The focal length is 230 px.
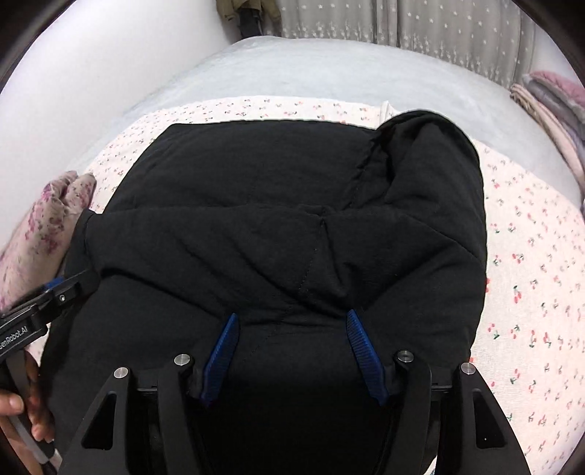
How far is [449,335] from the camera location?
0.089 m

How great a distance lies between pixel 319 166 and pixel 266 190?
0.144 feet

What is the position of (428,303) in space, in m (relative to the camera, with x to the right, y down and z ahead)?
(0.071, 0.026, 0.099)

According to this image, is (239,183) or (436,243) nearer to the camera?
(436,243)

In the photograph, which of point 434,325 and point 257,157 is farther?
point 257,157

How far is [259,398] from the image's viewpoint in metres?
0.085

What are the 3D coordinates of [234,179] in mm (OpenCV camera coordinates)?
(-42, -54, 152)

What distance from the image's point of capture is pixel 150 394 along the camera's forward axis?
0.175 ft

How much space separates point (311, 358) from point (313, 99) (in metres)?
0.392

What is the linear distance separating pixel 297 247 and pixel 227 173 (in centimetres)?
8.6

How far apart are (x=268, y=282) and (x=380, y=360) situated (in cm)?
6.9

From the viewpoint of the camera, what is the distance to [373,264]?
0.112m

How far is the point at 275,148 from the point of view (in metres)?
0.164

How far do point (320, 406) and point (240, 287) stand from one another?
7.4cm

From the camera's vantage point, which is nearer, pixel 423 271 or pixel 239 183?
pixel 423 271

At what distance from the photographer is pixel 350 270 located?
0.370ft

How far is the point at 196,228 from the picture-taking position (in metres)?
0.125

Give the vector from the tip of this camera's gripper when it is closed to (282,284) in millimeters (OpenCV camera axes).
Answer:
(-7, -20, -15)

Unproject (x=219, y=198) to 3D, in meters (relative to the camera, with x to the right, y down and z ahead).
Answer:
(-0.051, -0.039, 0.146)

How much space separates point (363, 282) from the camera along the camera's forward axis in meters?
0.113

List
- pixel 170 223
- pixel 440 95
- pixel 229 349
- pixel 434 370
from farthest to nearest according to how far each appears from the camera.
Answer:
pixel 440 95, pixel 170 223, pixel 229 349, pixel 434 370

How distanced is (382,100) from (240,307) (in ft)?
1.356

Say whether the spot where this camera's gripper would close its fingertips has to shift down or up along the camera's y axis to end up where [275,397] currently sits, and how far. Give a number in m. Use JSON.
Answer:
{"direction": "down", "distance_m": 0.029}

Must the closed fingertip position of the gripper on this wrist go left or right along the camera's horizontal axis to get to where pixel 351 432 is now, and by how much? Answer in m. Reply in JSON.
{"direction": "right", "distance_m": 0.024}

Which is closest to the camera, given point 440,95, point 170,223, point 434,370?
point 434,370

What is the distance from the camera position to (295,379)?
0.091 meters

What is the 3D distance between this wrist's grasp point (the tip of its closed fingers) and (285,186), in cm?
8.5
